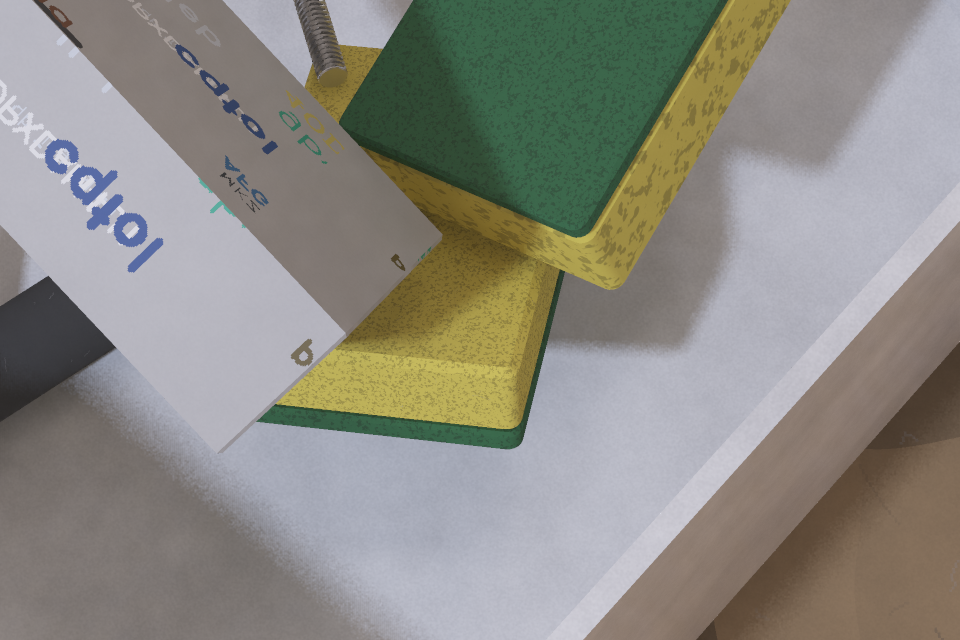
sensor-to-spot at pixel 803,113 distance (cm) = 101
estimated 3D distance, the spot at pixel 879,35 to the spot at pixel 798,501 (cm) = 16
the spot at pixel 789,26 depth estimate (cm) = 102
the spot at pixel 798,501 depth (cm) = 93
camera-to-spot at pixel 238,637 distance (cm) = 94
depth reading for the spot at pixel 937,376 (cm) = 98
distance from camera to the spot at pixel 879,35 (cm) = 102
